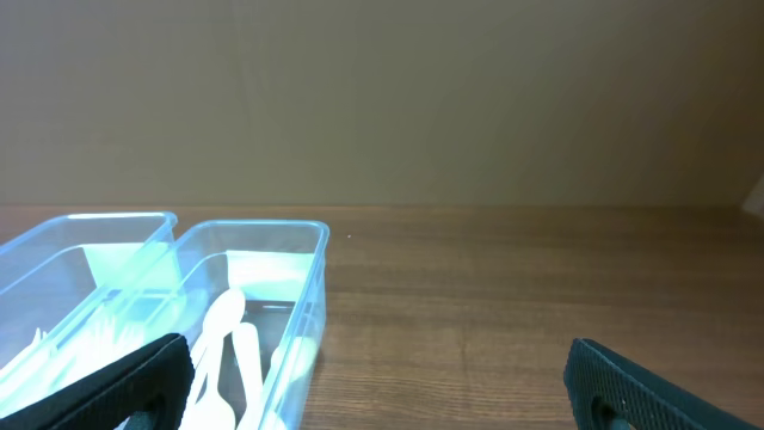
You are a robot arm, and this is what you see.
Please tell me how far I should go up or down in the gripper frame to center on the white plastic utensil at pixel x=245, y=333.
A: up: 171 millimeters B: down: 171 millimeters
B
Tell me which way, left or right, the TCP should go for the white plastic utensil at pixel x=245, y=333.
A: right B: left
B
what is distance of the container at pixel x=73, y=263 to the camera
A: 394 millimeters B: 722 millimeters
A
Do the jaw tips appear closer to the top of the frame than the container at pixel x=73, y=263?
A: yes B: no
B
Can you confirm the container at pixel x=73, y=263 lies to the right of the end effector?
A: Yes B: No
B
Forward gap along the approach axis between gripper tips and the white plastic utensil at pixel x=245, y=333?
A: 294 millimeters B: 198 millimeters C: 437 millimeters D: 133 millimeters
B
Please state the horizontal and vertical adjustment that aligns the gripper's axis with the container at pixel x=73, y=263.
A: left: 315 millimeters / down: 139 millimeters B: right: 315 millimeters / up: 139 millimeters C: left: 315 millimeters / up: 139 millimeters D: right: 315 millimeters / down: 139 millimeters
A
